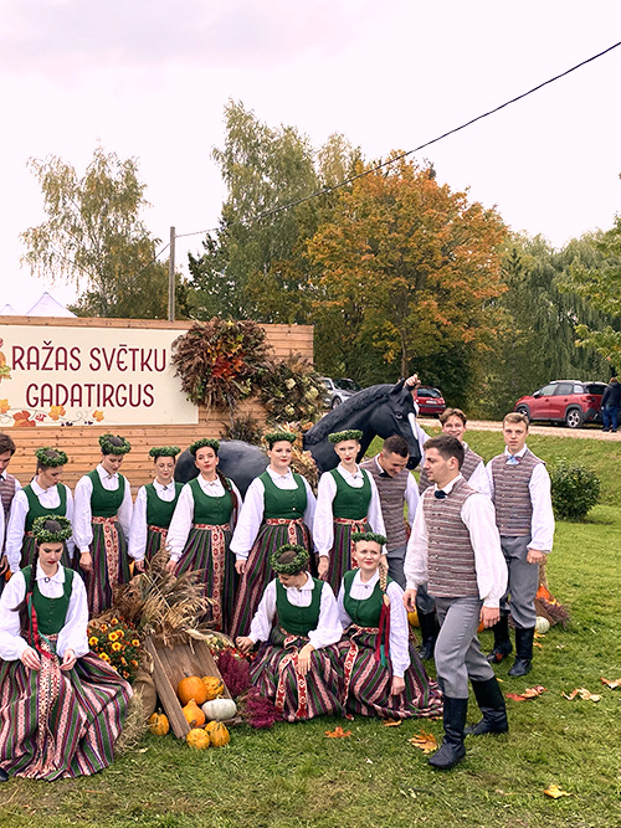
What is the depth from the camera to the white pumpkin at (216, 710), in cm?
504.7
